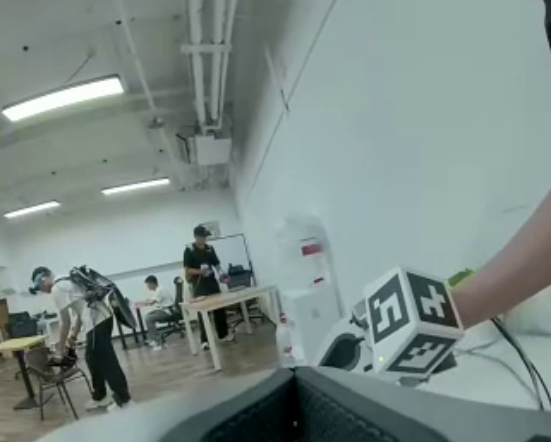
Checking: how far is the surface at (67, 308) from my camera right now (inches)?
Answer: Roughly 74.3 in from the viewpoint.
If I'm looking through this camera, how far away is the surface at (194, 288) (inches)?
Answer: Estimated at 144.2 in.
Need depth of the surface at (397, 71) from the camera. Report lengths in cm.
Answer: Maybe 82.5 cm.
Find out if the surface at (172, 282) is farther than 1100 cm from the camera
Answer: no
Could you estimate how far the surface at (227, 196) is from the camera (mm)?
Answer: Its depth is about 5449 mm.
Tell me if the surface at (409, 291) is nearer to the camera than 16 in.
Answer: yes
